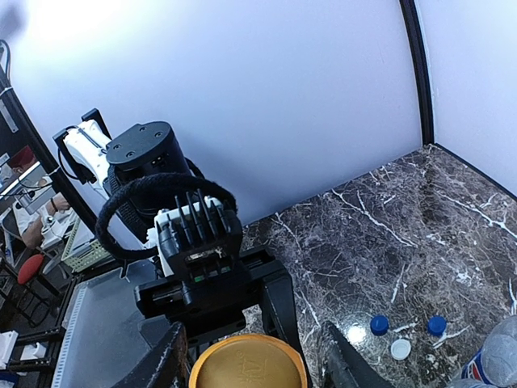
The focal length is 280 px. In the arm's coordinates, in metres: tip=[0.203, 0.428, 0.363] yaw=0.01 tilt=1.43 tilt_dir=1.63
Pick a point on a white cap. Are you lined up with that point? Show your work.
White cap: pixel (401, 347)
Spot straight below the gripper: (255, 339)
Error right in the picture ≈ 0.117 m
Error up in the picture ≈ 0.100 m (as if seen from straight overhead; perspective puts the point's pixel below the landing spot)
Picture right, in the arm's axes = (cos(yaw), sin(yaw)) = (cos(0.01), sin(0.01)) = (1.000, 0.010)
Picture up, in the arm's axes = (-sin(yaw), cos(yaw)) = (-0.010, 1.000)
Move = error right × picture right + error up × picture up = 0.117 × (1.000, 0.010) + 0.100 × (-0.010, 1.000) = (0.116, 0.101) m
Target = tip + move = (0.203, 0.428) + (0.116, 0.101) = (0.319, 0.529) m
Length of the move = √(0.116² + 0.101²) = 0.154 m
Lined up (within 0.02 m)? 0.154 ≥ 0.02, so no
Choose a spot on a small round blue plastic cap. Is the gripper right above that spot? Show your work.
Small round blue plastic cap: pixel (380, 325)
Spot straight below the gripper: (255, 339)
Error right in the picture ≈ 0.095 m
Error up in the picture ≈ 0.149 m
Picture right, in the arm's axes = (cos(yaw), sin(yaw)) = (cos(0.01), sin(0.01)) = (1.000, 0.010)
Picture up, in the arm's axes = (-sin(yaw), cos(yaw)) = (-0.010, 1.000)
Move = error right × picture right + error up × picture up = 0.095 × (1.000, 0.010) + 0.149 × (-0.010, 1.000) = (0.094, 0.150) m
Target = tip + move = (0.203, 0.428) + (0.094, 0.150) = (0.297, 0.578) m
Length of the move = √(0.094² + 0.150²) = 0.177 m
Lined up (within 0.02 m)? 0.177 ≥ 0.02, so no
